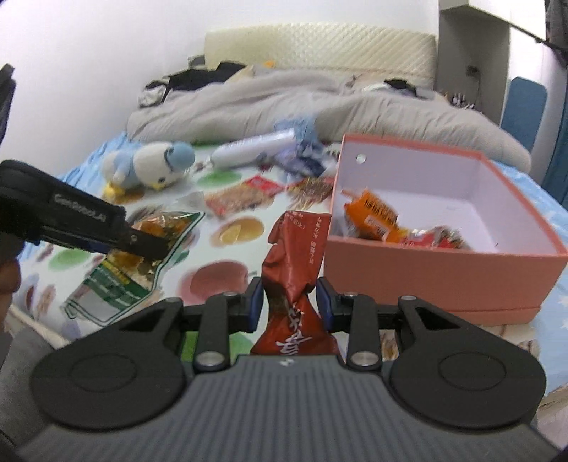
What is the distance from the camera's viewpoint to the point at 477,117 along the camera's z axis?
71.9 cm

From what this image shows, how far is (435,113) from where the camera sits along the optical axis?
753 millimetres

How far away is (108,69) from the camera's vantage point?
127.8 cm

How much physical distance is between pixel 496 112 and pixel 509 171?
125.7 cm

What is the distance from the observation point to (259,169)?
0.646 m

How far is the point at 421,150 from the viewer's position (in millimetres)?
472

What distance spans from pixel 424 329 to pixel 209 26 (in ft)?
7.911

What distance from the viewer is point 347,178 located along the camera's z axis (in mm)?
548

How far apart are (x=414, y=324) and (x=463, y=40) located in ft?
7.714

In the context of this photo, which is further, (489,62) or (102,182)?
(489,62)

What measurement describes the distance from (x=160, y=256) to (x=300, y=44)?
1.994 meters

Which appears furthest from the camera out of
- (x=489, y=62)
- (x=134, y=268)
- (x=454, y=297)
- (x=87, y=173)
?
(x=489, y=62)

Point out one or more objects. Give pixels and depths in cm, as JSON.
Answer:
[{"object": "plush penguin", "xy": [153, 167], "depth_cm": 53.3}, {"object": "white bottle", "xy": [252, 148], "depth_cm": 63.2}, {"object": "pink box", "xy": [426, 270], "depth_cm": 21.8}, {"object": "dark red snack packet", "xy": [295, 249], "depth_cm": 14.0}, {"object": "grey duvet", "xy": [284, 103], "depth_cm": 79.2}]

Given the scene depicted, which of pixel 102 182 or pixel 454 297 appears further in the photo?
pixel 102 182

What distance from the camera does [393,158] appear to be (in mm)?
498

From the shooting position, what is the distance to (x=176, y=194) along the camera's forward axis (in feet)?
1.849

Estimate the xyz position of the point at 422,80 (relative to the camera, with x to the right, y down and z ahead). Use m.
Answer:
(1.036, -1.063, 1.629)

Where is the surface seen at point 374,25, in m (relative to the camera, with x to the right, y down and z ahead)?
(0.655, -1.467, 1.522)
